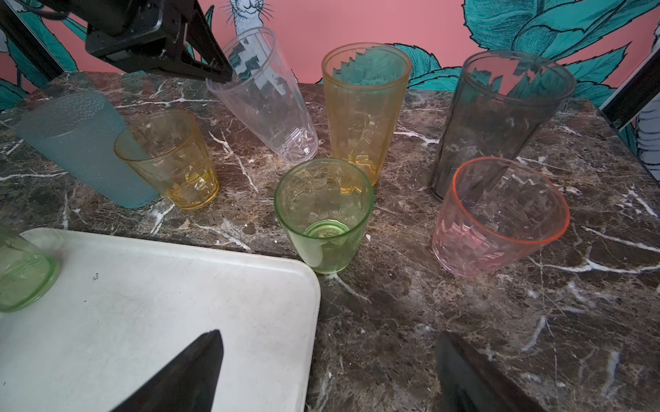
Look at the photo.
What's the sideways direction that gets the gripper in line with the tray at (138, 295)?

Left

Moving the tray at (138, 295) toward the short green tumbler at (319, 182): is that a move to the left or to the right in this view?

Right

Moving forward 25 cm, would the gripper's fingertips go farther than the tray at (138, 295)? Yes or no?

Yes

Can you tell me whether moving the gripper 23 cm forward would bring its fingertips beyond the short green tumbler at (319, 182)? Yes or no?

Yes

